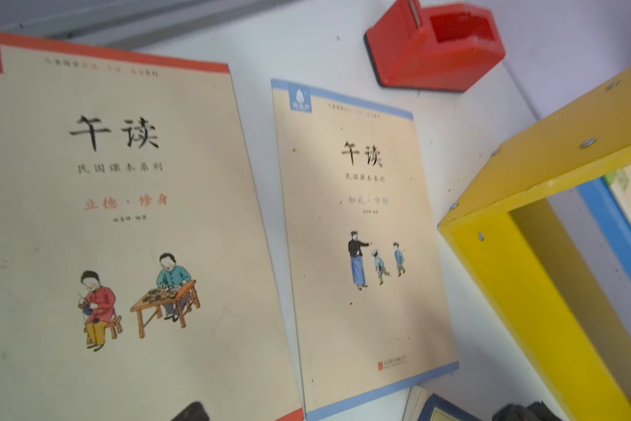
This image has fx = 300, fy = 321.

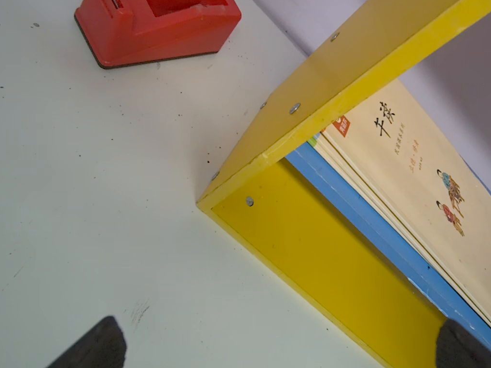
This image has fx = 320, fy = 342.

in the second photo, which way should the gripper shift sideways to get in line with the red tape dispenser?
left

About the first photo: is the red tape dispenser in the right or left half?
right

